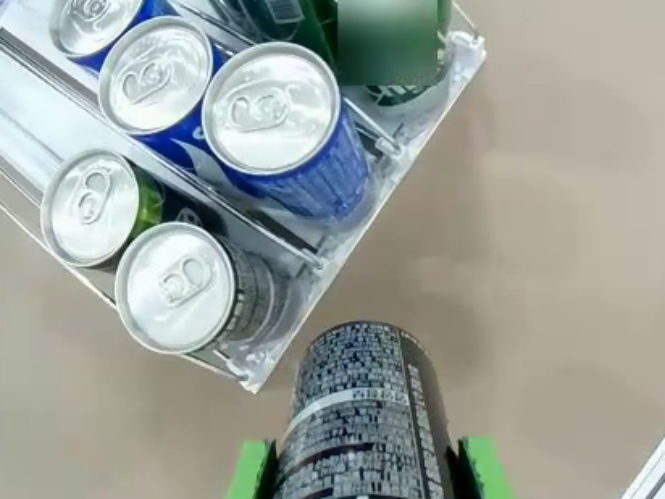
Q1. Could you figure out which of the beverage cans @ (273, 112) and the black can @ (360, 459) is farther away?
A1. beverage cans

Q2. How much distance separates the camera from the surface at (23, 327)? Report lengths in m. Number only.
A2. 0.379

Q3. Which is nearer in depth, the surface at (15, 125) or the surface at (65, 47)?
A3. surface at (65, 47)

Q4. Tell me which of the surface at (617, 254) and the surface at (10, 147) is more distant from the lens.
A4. surface at (10, 147)

